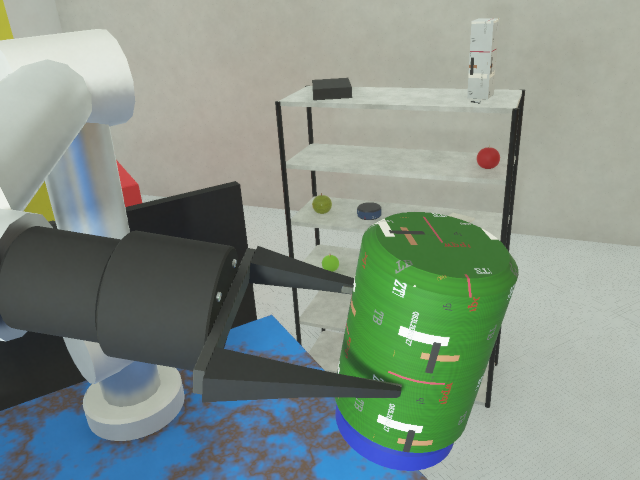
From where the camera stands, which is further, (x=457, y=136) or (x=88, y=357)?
(x=457, y=136)

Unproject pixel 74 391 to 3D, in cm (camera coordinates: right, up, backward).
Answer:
(-34.4, -21.3, -79.2)

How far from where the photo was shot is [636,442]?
6.001ft

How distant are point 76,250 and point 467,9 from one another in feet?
9.577

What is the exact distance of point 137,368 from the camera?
0.692 meters

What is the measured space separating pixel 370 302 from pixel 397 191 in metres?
3.171

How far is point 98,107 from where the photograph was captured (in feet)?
1.774

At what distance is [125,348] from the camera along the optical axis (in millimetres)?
291

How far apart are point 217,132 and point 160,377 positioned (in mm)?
3103

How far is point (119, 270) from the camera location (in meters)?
0.285

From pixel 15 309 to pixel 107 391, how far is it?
44.9 cm

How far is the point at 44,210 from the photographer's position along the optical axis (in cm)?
195.0

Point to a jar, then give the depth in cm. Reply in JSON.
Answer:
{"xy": [421, 334], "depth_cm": 26.3}

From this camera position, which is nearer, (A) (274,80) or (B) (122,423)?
(B) (122,423)

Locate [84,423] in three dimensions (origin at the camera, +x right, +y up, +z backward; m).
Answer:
(-0.306, -0.238, -0.733)

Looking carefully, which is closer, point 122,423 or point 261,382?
point 261,382

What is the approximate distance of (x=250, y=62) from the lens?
3.392m

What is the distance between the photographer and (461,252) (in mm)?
275
